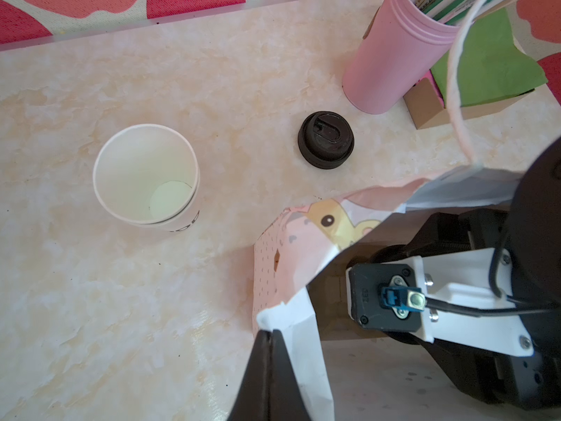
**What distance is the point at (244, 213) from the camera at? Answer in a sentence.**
I'd say 34.1 centimetres.

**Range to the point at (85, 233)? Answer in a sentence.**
The point at (85, 233) sits about 29.2 centimetres away.

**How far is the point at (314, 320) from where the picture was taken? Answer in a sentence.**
The depth is 10.5 centimetres.

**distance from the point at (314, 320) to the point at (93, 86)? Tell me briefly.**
Looks like 43.6 centimetres.

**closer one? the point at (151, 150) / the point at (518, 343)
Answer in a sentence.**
The point at (518, 343) is closer.

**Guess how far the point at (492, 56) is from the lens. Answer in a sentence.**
That's 42.8 centimetres.

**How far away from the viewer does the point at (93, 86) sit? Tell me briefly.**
33.7 centimetres, roughly.

